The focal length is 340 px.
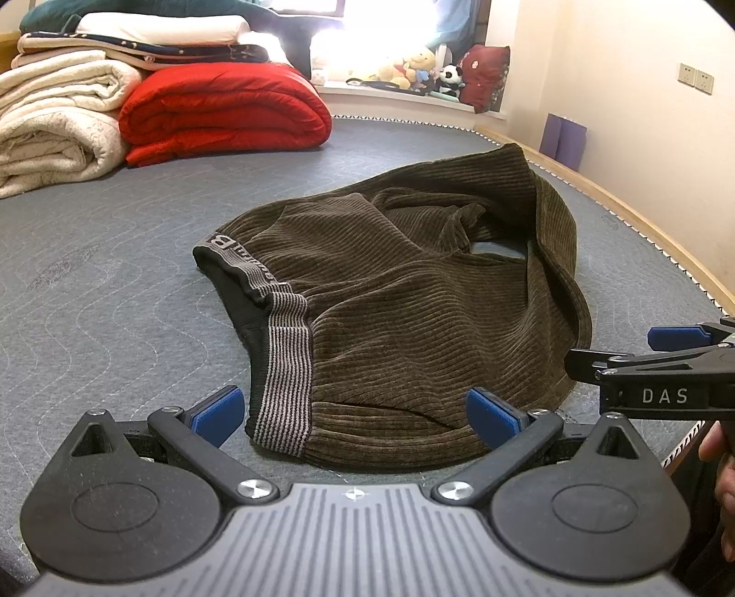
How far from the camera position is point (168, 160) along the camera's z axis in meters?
0.787

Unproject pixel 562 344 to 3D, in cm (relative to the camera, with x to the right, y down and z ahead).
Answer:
(25.5, 4.0, 37.5)

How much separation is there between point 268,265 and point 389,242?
0.523 ft

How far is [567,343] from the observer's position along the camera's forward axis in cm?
37.7

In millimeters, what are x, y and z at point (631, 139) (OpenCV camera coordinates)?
(1241, -773, 1052)

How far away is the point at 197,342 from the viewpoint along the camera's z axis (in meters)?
0.345

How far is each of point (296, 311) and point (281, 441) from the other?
139 millimetres

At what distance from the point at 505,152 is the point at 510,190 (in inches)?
2.53

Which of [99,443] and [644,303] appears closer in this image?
[99,443]

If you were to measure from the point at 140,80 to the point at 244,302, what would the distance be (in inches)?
34.07

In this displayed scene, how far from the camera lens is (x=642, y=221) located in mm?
775

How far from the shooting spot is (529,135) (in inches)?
63.40

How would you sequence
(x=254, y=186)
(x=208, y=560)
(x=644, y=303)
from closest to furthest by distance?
1. (x=208, y=560)
2. (x=644, y=303)
3. (x=254, y=186)

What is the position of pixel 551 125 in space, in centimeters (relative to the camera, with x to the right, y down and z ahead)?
(96.2, -91.1, 133.6)

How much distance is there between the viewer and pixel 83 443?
69 millimetres

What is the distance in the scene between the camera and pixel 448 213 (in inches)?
20.42

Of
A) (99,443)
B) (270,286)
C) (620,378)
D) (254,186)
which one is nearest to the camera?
(99,443)

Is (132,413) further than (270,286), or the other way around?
(270,286)

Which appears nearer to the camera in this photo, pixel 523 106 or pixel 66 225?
pixel 66 225

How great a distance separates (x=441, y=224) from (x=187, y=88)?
72.1 cm

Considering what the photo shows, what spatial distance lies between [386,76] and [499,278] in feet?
5.283

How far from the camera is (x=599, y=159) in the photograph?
4.142 feet

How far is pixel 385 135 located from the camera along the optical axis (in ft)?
3.910
